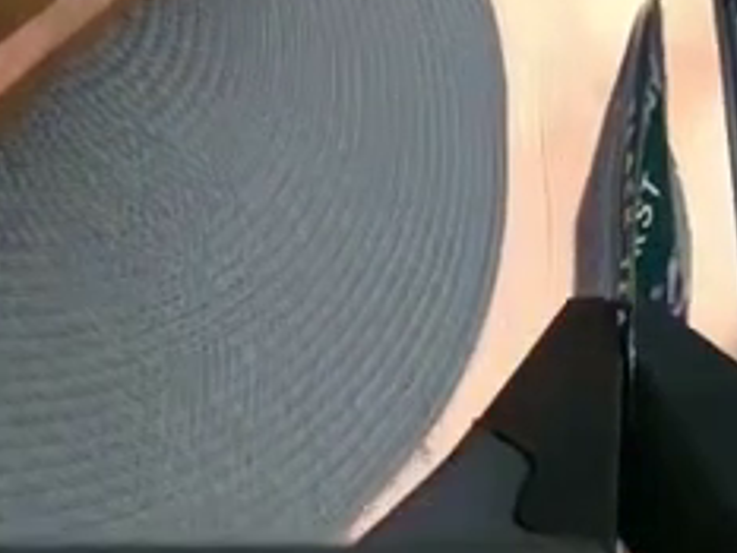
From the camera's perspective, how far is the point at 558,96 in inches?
16.59

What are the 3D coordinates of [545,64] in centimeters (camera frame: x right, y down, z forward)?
(7.5, -8.9, 42.1)

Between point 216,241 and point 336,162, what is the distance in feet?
0.180

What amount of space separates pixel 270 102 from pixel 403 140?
0.052m

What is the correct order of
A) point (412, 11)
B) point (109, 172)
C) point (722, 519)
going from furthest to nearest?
point (412, 11)
point (109, 172)
point (722, 519)

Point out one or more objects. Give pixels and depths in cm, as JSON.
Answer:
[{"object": "dark tea sachet", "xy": [646, 181], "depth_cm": 11.7}]

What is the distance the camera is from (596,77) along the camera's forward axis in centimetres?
44.0

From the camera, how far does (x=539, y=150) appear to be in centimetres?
40.3

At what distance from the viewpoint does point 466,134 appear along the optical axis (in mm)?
379

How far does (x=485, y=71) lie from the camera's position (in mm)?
396

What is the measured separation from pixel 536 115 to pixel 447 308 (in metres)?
0.104

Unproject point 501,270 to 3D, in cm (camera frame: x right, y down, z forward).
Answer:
(4.8, -0.2, 36.9)

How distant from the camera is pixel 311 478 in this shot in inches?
11.85

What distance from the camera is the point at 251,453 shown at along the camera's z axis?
0.293 meters

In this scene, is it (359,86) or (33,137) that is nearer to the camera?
(33,137)

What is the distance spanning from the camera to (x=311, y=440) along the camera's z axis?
1.001ft

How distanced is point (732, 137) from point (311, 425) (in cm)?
28.9

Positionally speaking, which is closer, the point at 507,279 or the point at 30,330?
the point at 30,330
